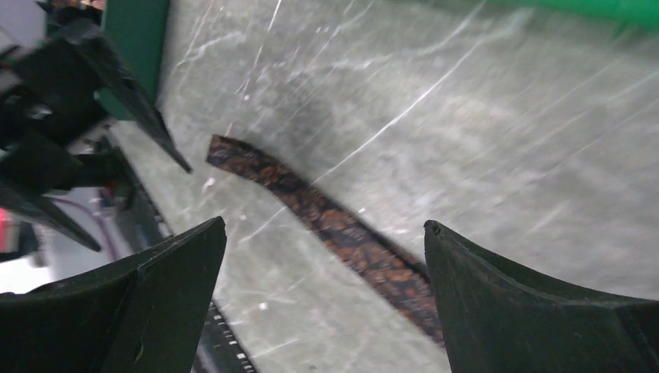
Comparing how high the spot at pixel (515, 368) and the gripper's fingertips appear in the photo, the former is lower.
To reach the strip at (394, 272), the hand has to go right.
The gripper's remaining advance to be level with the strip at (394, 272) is 4.0 centimeters.
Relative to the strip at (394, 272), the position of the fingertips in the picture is higher.
